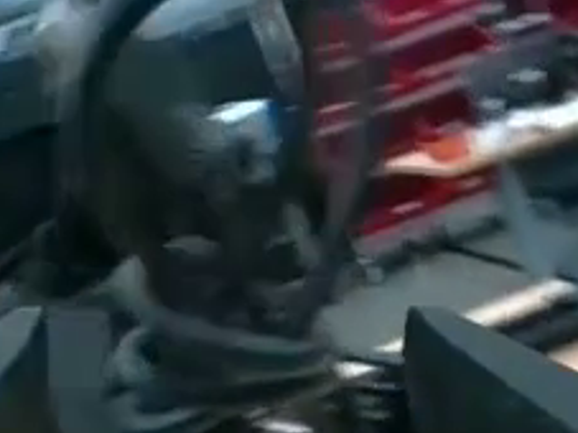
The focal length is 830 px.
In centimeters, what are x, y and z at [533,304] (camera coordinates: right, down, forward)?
(23.0, 8.4, 84.3)

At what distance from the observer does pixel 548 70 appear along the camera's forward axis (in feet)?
9.578

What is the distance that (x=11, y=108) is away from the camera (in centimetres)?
26.8

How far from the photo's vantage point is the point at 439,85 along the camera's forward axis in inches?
162.70

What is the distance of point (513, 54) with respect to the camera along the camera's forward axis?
2998mm

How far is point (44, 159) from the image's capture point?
10.81 inches

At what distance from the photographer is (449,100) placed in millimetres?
4138

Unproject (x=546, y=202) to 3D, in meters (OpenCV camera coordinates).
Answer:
(0.942, -0.055, 3.284)

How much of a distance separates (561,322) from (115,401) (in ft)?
2.177

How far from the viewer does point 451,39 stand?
13.634 ft

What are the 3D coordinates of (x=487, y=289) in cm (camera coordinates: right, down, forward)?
(79.6, 29.7, 358.0)

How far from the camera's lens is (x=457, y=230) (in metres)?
4.226

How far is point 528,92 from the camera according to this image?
2917 millimetres
